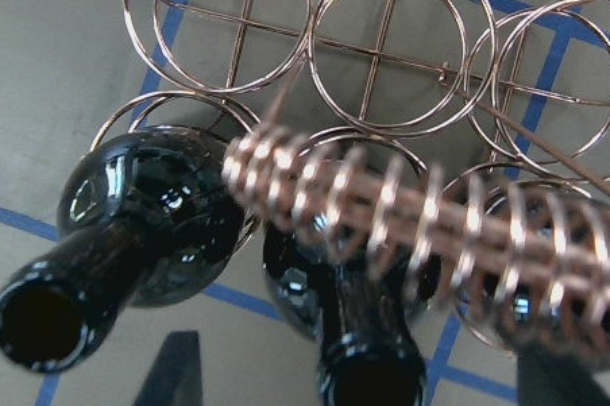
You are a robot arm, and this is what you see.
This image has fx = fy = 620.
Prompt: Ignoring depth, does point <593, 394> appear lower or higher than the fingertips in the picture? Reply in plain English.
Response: In the picture, point <593, 394> appears lower than the fingertips.

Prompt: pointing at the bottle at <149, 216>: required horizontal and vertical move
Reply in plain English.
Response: The in-plane displacement between the gripper axis and the bottle at <149, 216> amounts to 6.6 centimetres to the left and 2.2 centimetres up.

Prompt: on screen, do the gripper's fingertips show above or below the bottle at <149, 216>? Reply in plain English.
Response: In the shot, the gripper's fingertips are below the bottle at <149, 216>.

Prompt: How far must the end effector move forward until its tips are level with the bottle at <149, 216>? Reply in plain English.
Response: Counting only the direction the gripper points, the bottle at <149, 216> is ahead of the jaw tips by 5.3 centimetres.

